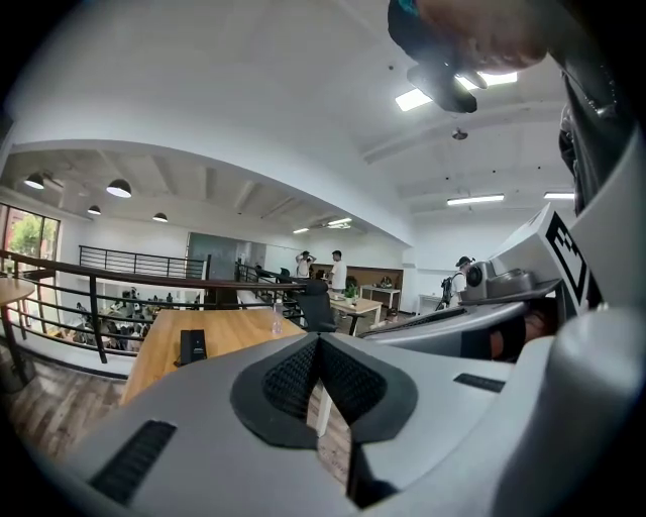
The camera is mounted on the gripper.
* **the wooden table near (224, 330) z distance from camera:** 0.8 metres
* **the point at (334, 300) depth (from camera):** 2.2 metres
* **the point at (286, 169) to the point at (416, 255) straight line:** 4.3 metres
* **lens-to-black telephone near (193, 346) distance:** 0.5 metres
